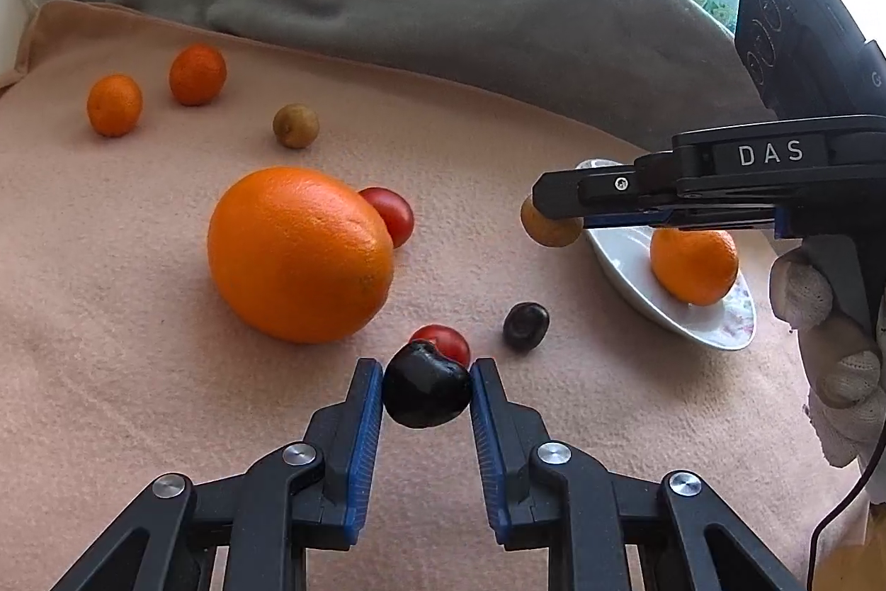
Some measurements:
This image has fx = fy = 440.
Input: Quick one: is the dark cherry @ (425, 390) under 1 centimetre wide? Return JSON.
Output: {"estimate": false}
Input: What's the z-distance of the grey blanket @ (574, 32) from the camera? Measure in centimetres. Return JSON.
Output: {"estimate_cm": 32}
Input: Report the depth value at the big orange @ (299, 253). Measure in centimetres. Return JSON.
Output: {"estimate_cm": 14}
